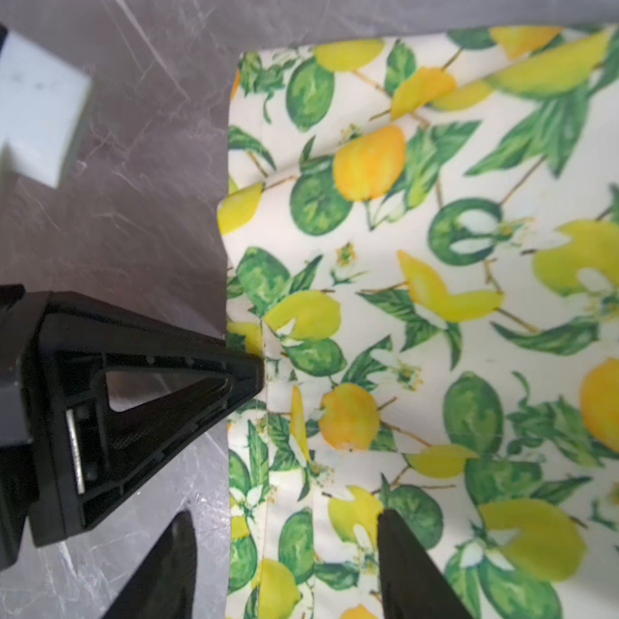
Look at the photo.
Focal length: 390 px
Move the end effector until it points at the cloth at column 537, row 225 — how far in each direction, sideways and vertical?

Right 6.7 centimeters, up 6.0 centimeters.

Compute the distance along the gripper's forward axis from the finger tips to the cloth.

3.7 centimeters.

